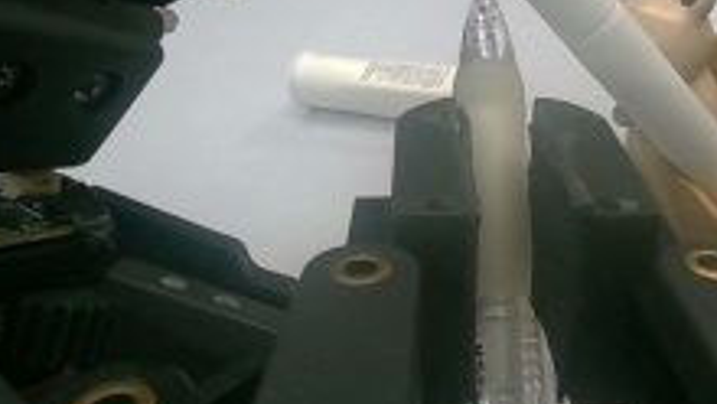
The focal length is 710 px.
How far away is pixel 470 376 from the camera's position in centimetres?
8.1

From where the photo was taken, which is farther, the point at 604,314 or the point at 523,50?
the point at 523,50

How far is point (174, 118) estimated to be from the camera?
36.2 cm

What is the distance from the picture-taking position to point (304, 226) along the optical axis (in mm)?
279

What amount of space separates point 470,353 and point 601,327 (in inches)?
0.58

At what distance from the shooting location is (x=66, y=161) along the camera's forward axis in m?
0.142

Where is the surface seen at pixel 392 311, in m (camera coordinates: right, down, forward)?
(0.003, 0.009, 0.061)

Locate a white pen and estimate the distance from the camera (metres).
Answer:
(637, 70), 0.129 metres

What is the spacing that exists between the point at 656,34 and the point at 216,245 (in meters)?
0.101

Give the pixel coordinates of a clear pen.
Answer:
(497, 249)

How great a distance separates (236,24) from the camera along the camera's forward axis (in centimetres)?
42.3

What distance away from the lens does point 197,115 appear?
1.180 ft

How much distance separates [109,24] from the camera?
0.433 feet

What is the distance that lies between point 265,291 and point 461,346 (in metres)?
0.076

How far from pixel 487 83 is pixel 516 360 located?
0.126 ft

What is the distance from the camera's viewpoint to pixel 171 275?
13.8 cm

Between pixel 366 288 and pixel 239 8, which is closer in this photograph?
pixel 366 288

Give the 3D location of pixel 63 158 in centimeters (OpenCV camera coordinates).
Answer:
(-5.5, -0.9, 14.1)

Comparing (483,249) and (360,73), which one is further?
(360,73)
